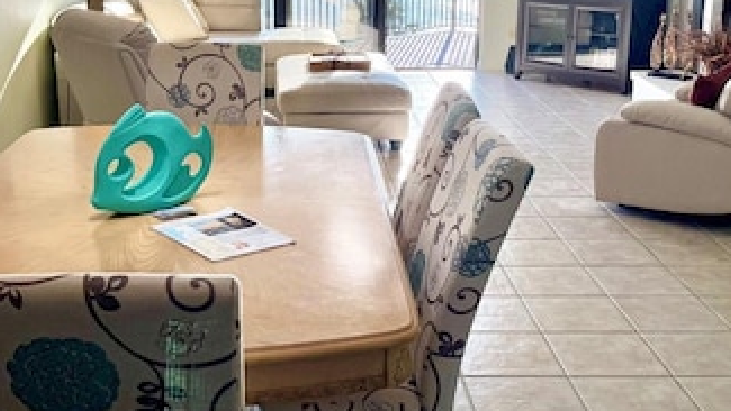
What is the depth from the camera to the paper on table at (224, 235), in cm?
218.4
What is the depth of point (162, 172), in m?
2.410
